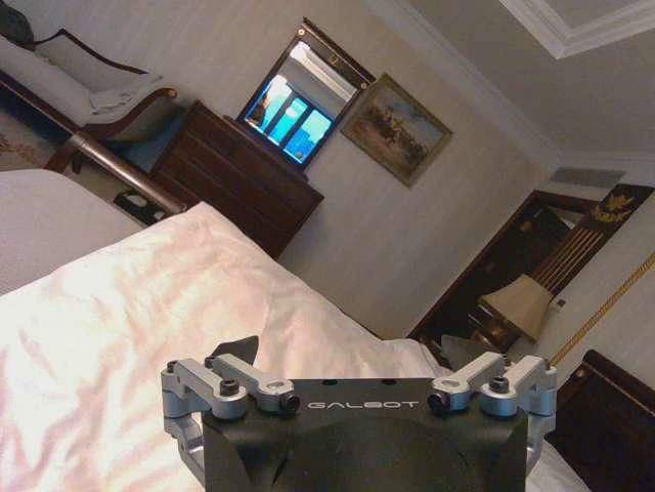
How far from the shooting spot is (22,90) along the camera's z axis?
245.6 cm

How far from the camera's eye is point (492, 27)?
8.755ft

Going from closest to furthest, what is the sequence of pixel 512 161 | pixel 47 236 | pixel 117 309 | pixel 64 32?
pixel 117 309 < pixel 47 236 < pixel 64 32 < pixel 512 161

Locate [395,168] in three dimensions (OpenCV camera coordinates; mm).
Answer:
(555, -724, 3509)

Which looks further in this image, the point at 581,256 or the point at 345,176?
the point at 345,176

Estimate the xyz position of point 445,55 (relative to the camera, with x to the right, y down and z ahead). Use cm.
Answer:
(94.1, -162.2, 331.5)

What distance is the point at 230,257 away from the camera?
4.363ft

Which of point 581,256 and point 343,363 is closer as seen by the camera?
point 343,363

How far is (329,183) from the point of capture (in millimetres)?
3491

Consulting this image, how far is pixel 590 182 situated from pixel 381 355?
251.1cm

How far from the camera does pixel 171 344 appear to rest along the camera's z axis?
74.7cm

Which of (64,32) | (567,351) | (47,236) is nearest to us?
(47,236)

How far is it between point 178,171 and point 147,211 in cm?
40.4

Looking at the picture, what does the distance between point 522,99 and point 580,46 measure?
3.304 ft

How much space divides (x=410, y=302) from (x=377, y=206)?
98.6cm

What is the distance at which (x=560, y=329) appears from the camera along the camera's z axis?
2466mm

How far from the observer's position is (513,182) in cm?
365.1

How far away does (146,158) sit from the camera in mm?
3205

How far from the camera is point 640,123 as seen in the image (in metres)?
2.537

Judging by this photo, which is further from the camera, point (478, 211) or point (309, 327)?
point (478, 211)

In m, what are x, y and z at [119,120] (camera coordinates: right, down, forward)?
(-1.362, -0.841, 2.552)

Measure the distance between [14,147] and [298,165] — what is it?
1906mm

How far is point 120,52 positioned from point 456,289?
3.429 m
